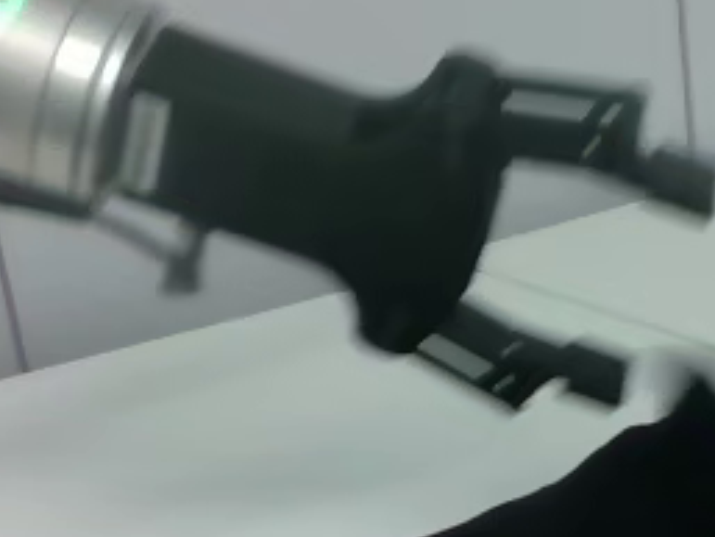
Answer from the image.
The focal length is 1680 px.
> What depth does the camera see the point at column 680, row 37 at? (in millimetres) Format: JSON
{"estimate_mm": 981}
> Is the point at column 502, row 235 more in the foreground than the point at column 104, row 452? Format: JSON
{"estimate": false}
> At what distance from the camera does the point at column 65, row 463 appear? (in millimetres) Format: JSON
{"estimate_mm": 684}
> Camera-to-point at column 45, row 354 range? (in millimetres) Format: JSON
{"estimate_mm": 862}
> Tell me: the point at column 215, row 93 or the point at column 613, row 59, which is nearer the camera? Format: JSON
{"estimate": "point at column 215, row 93"}
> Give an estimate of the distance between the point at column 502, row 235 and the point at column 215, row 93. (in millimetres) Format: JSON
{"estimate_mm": 479}
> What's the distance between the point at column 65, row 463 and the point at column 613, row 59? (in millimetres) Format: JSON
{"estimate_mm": 432}
